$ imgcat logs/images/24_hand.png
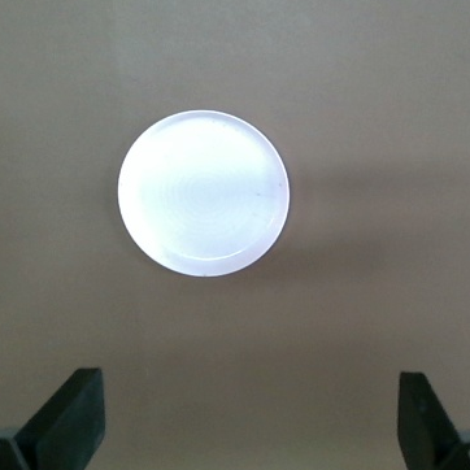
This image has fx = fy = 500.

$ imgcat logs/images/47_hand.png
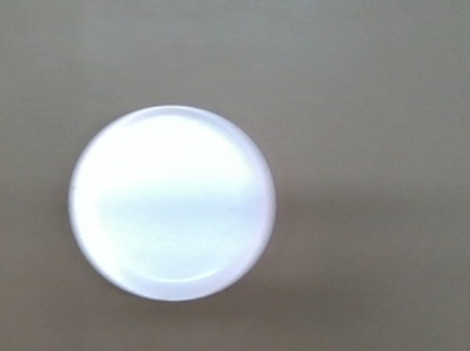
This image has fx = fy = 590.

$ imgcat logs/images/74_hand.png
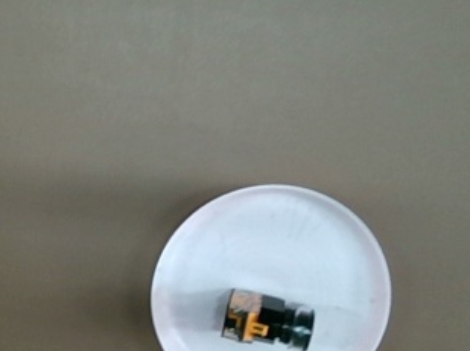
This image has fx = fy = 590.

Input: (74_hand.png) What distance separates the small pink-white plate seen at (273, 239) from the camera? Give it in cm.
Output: 46.5
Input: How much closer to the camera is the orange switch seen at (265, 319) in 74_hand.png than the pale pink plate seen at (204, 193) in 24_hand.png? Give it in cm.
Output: 11.8
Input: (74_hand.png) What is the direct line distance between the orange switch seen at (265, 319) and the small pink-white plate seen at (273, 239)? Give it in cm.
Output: 6.5
